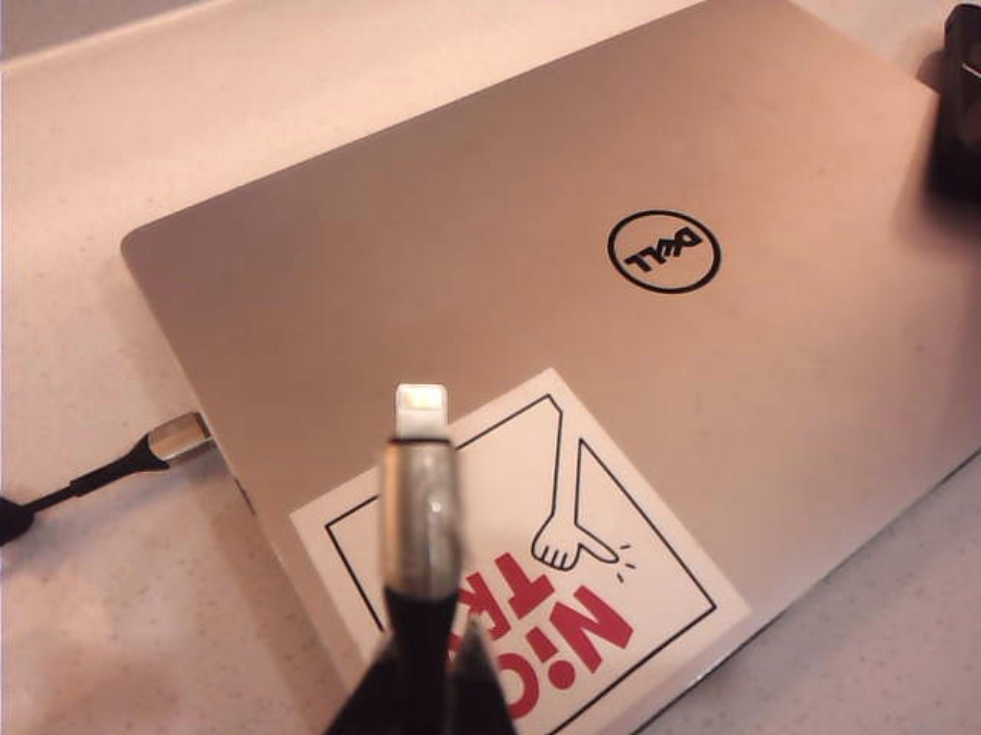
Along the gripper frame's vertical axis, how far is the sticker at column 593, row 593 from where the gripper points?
Down 6.2cm
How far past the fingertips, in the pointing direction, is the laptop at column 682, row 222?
About 18.8cm
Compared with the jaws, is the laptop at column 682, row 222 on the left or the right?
Right
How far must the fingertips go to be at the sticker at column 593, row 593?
About 9.8cm
